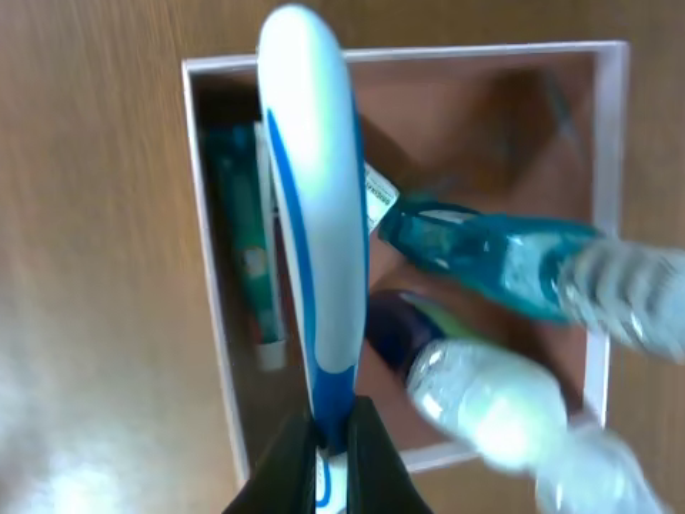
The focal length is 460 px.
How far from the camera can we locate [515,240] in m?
0.171

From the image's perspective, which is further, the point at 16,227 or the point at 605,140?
the point at 16,227

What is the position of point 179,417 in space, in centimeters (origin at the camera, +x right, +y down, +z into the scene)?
(-10.4, 10.2, 28.9)

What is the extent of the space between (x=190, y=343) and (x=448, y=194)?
0.188 m

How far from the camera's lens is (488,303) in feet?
1.055

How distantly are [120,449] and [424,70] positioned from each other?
0.290m

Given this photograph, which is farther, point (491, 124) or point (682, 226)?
point (682, 226)

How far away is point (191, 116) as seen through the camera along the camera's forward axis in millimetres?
174

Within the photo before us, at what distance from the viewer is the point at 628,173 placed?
1.095 feet

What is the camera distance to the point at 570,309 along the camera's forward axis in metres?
0.163

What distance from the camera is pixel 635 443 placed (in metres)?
0.381

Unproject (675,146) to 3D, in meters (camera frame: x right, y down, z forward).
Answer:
(0.237, -0.079, 0.338)

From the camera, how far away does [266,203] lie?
0.241 meters

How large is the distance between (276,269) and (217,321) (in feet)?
0.218

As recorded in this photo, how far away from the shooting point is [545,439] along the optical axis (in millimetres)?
186

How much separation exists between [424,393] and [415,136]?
6.22 inches

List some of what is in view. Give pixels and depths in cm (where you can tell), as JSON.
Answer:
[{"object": "white-and-blue toothbrush", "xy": [313, 214]}, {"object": "clear cap", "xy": [453, 374]}, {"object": "container", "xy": [440, 53], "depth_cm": 19.3}, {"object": "teal bottle", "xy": [511, 257], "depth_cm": 17.1}, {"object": "green tube", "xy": [241, 214], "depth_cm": 24.1}]

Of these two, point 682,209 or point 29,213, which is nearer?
point 29,213
